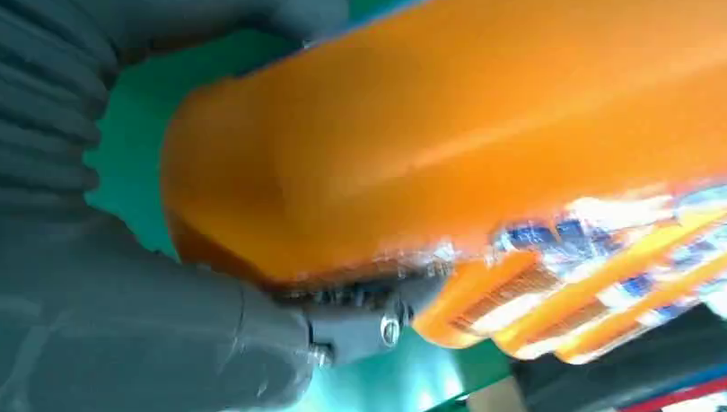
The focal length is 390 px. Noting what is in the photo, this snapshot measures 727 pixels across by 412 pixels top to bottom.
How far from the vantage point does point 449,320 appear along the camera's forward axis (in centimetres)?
22.0

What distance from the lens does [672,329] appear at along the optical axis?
0.498 m

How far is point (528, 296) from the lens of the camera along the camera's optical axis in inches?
8.41

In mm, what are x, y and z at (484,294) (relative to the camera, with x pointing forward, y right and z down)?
(211, 66, 48)

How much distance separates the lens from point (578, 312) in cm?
27.8

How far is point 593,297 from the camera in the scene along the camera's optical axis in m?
0.270

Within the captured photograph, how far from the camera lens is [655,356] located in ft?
1.572

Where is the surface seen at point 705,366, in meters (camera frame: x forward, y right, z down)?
(0.490, 0.435, 0.204)

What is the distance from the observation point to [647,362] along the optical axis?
18.80 inches

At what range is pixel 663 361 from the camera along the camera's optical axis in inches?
18.88

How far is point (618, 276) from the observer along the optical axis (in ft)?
0.851

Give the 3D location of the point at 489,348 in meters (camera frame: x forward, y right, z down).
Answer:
(0.548, 0.179, 0.203)
